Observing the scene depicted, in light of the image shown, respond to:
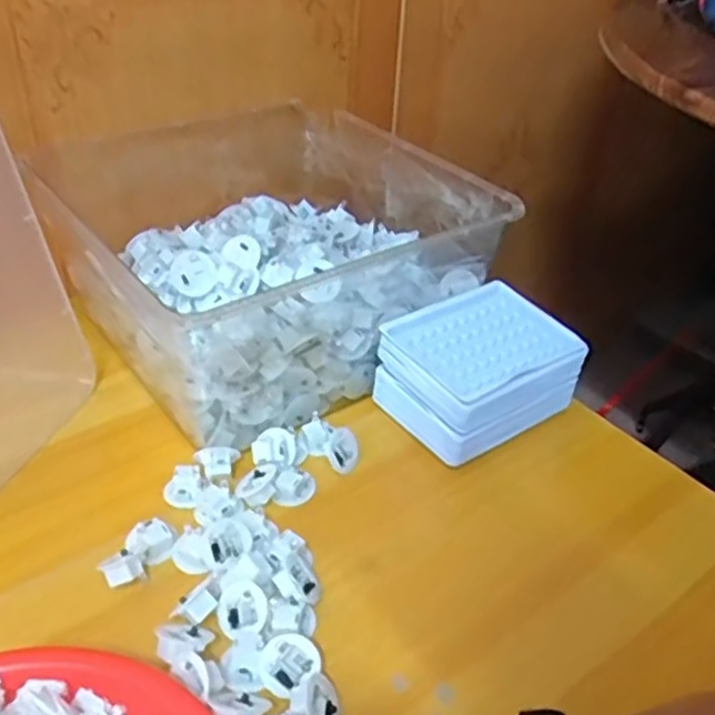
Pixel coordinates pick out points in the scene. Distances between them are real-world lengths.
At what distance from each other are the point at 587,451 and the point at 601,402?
2.654 ft

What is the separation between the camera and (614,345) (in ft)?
4.89

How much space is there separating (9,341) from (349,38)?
0.43m

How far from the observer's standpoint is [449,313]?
593 millimetres

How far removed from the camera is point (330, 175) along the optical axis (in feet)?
2.53

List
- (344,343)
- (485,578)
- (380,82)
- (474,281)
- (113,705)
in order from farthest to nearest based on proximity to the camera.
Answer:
(380,82) → (474,281) → (344,343) → (485,578) → (113,705)

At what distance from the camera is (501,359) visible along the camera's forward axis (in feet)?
1.83

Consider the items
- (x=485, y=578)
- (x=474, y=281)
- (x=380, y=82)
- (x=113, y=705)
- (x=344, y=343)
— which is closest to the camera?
(x=113, y=705)

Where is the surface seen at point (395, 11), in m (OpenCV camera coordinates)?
(0.039, -0.354, 0.775)

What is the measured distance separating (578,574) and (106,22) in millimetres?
547

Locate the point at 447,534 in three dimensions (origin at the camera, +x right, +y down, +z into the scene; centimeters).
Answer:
(6.2, 12.1, 51.8)

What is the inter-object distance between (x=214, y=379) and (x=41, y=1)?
0.32m

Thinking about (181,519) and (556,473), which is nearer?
(181,519)

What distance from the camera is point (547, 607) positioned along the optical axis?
0.48 m

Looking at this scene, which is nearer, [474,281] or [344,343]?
[344,343]

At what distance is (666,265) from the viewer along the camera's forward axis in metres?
1.27

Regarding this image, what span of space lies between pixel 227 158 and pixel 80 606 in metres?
0.48

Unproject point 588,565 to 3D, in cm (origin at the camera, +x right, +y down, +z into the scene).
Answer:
(15.6, 14.0, 51.0)

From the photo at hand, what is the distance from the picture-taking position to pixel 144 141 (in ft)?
2.25

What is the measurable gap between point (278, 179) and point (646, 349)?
0.95 metres

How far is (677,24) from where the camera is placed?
0.75 meters

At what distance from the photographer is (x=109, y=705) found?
39.2 centimetres

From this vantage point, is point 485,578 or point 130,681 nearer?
point 130,681
